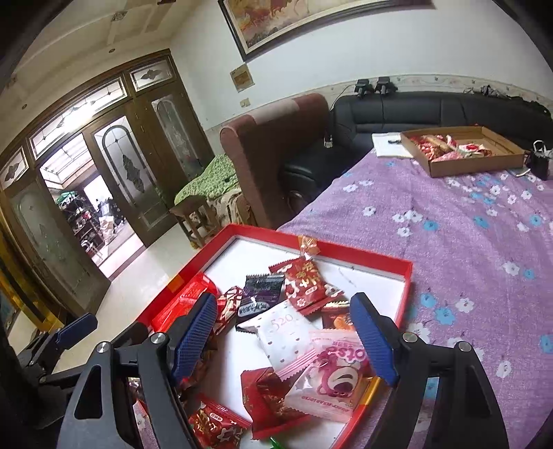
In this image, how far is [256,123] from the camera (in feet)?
3.69

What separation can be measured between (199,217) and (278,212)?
2.452 ft

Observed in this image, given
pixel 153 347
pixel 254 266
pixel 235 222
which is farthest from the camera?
pixel 235 222

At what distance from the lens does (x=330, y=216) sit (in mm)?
312

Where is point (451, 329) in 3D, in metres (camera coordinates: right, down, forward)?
(0.153, 0.082, 0.133)

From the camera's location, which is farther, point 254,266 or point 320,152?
point 320,152

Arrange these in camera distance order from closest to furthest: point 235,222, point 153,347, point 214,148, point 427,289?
1. point 153,347
2. point 427,289
3. point 235,222
4. point 214,148

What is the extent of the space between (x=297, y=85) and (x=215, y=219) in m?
1.46

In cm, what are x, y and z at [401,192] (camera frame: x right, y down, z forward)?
(19.8, -7.6, 30.9)

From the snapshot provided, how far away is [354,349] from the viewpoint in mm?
129

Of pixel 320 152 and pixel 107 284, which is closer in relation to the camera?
pixel 320 152

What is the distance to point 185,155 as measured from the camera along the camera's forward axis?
274.0 centimetres

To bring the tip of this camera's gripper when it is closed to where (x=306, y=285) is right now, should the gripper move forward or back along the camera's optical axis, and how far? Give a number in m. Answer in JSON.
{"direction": "forward", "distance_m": 0.075}

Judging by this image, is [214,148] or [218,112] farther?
[214,148]

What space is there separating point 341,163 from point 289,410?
1.39 m

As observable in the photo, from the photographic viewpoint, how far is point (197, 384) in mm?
152

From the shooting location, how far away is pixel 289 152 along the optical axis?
4.500ft

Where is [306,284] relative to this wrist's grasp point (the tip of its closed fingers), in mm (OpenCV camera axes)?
(23, 9, 75)

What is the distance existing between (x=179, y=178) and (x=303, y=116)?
2.15 meters

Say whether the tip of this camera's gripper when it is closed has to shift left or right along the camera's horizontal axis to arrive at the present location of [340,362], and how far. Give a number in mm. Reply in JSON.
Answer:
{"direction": "right", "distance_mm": 38}

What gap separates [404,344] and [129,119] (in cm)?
323.1

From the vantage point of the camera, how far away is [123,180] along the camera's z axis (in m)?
2.14

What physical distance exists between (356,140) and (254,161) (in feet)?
2.36

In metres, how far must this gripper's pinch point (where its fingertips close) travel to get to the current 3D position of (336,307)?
0.08

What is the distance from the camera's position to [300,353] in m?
0.14

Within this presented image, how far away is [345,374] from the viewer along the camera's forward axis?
117 mm

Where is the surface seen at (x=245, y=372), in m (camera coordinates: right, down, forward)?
(-0.032, 0.116, 0.155)
